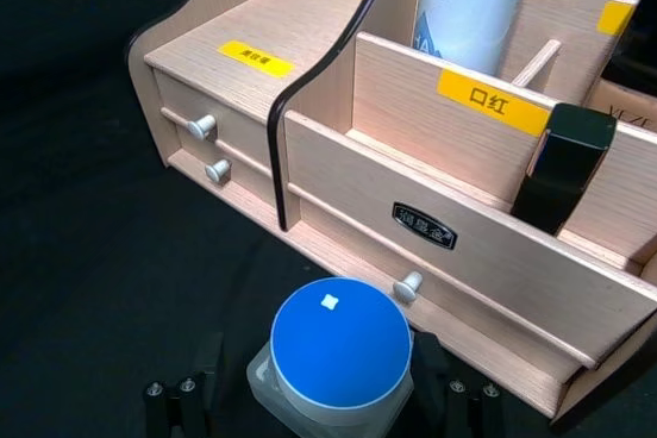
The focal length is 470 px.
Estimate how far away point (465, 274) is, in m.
0.198
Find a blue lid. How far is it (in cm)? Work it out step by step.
Location: (340, 338)
Endpoints: (270, 342), (410, 342)
Size in pixels = 410 − 270 = 140 px
Actual size ≈ 5.2 cm
Distance = focal length × actual size / size in pixels = 470 × 5.2 / 140 = 17.5 cm
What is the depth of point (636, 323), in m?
0.151
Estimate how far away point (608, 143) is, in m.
0.146
